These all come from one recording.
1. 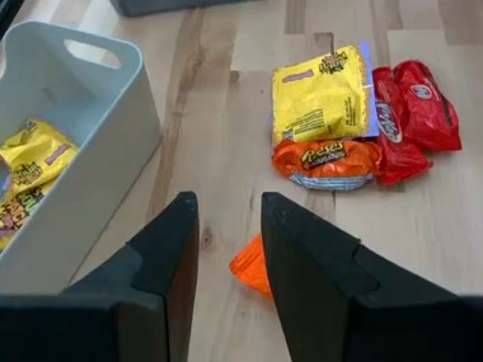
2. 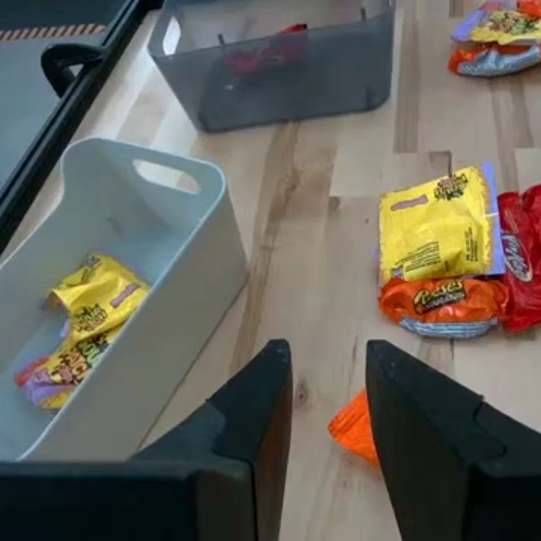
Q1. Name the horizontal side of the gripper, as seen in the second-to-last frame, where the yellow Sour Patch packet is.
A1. Right.

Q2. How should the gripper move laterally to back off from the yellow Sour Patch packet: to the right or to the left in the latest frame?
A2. Left.

